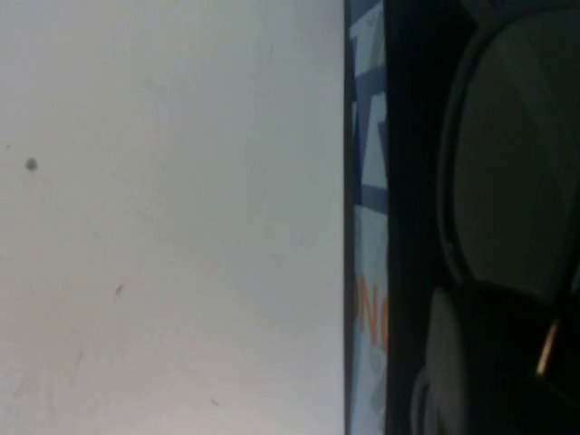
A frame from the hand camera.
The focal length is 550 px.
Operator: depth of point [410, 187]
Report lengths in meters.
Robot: 0.150
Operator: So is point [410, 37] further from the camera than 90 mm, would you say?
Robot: Yep.
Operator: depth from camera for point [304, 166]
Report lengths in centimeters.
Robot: 20.0
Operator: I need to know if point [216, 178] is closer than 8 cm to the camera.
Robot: Nope.
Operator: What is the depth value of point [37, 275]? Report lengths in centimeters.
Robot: 19.1
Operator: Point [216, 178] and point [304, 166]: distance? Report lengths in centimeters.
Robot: 3.2
